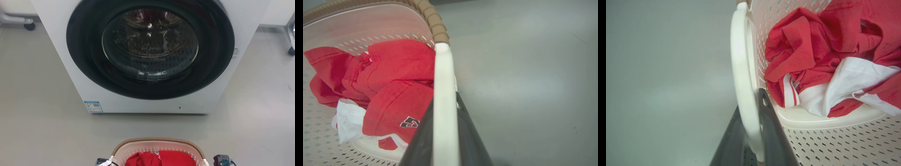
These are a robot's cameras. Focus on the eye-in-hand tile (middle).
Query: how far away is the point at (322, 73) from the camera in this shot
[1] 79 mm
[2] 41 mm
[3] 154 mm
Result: 3
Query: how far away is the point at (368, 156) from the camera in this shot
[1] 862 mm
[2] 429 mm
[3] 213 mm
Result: 3
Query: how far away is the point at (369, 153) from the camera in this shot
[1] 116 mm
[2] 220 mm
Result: 2
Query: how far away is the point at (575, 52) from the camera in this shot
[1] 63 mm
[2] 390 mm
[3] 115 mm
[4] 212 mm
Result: 4
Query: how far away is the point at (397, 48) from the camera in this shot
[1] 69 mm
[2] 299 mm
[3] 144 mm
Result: 3
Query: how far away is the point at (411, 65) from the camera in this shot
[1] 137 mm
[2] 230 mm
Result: 1
